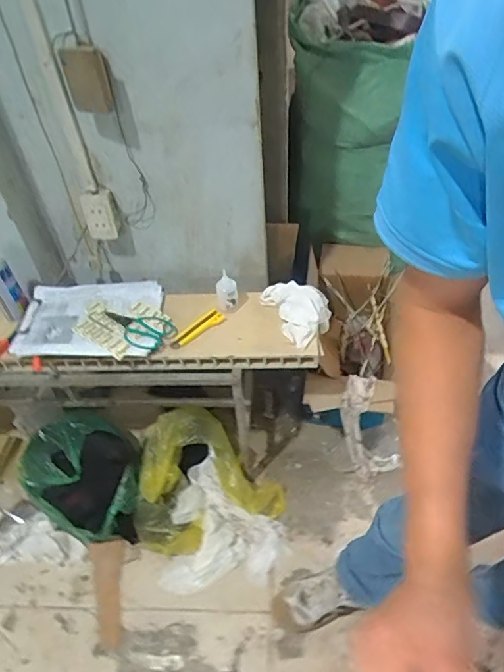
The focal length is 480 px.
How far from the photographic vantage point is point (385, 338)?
1405 millimetres

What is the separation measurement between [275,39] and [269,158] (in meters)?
0.26

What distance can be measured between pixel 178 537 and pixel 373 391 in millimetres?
617

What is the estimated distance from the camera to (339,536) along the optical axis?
4.153 feet

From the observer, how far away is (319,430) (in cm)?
146.2

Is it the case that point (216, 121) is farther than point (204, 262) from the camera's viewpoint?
No

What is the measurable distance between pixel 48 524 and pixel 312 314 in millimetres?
910

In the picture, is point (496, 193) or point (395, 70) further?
point (395, 70)

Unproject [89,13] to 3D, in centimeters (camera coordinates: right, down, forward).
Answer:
(-31.0, -61.7, 91.6)

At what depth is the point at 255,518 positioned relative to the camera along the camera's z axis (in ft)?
4.16

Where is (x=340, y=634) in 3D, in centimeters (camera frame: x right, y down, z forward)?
(20.5, 69.3, 111.0)

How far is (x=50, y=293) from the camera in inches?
45.10

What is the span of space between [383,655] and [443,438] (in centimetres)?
17.3

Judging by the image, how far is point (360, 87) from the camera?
1.30 meters

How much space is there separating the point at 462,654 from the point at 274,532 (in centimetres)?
99.1

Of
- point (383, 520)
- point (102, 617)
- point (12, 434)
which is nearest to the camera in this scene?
point (383, 520)

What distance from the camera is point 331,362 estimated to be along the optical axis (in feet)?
4.36

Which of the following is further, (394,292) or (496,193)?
(394,292)

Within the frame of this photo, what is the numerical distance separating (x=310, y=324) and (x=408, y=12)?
1.17 m

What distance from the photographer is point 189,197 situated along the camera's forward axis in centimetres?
115.3

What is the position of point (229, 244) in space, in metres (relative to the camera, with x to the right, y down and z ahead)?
(-0.058, -0.236, 1.235)

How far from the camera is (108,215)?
1148mm

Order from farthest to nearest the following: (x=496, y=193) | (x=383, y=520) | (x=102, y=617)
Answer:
(x=102, y=617) > (x=383, y=520) > (x=496, y=193)
